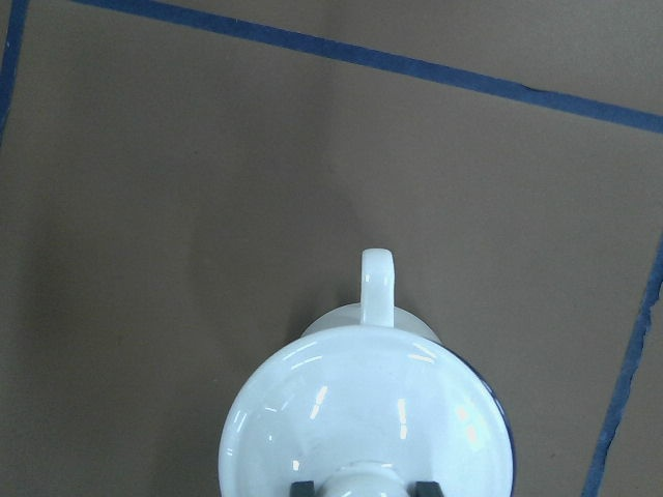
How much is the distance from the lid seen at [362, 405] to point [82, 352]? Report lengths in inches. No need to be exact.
8 inches

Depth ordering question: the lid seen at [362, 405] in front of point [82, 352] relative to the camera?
yep

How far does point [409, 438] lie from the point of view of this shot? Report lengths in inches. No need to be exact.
7 inches

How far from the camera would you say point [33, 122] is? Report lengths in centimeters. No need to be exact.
28 centimeters

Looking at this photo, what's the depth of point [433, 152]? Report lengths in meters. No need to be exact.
0.28 meters

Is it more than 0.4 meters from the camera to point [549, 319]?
nope

